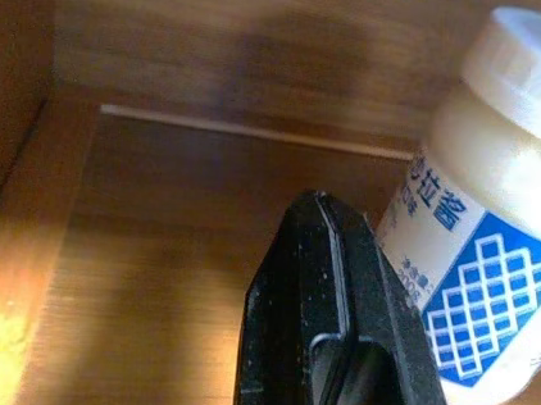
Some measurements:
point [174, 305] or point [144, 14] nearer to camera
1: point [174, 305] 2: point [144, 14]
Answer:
1: point [174, 305]
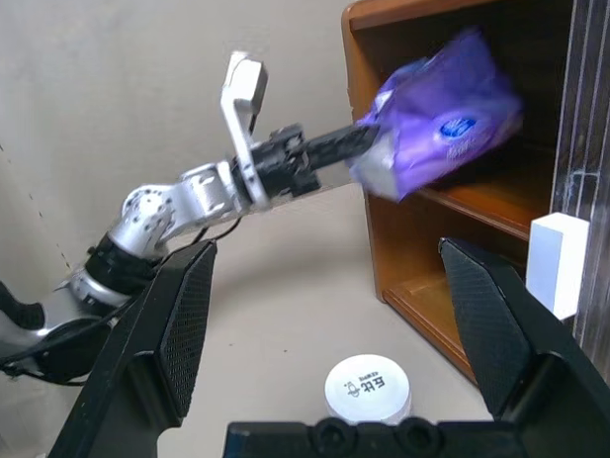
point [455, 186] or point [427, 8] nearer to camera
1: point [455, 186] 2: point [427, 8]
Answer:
2: point [427, 8]
